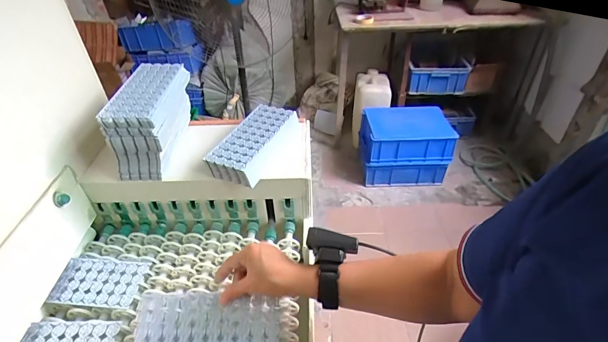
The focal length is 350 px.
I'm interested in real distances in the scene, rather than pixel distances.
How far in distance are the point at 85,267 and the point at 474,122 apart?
81.58 inches

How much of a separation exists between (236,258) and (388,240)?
162.5cm

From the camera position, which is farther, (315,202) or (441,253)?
(315,202)

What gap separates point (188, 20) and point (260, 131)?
193.3cm

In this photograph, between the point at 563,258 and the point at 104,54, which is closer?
the point at 563,258

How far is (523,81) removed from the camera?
6.650ft

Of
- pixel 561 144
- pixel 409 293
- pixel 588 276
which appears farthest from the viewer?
pixel 561 144

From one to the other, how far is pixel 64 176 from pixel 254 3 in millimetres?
1803

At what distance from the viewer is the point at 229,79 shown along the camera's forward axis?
230.3cm

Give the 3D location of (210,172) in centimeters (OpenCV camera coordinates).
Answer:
(-16.6, 0.2, 63.0)

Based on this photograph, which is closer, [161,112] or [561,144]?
[161,112]

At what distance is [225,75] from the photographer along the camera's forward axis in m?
2.278

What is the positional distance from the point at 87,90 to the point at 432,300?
27.24 inches

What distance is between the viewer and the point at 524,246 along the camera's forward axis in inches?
10.42

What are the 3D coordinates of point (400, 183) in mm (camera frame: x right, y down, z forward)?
(547, 73, 1999)

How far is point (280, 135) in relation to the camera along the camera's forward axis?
68.1cm

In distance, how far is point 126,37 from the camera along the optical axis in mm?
2386

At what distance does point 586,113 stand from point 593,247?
175.6 centimetres

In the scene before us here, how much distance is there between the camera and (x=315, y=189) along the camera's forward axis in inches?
79.76

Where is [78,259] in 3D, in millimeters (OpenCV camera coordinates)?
(-393, 154, 619)

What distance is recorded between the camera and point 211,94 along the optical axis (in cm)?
248.8

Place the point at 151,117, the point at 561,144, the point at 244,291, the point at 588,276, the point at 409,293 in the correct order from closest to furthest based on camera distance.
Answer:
the point at 588,276, the point at 409,293, the point at 244,291, the point at 151,117, the point at 561,144

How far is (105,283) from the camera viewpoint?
1.885ft
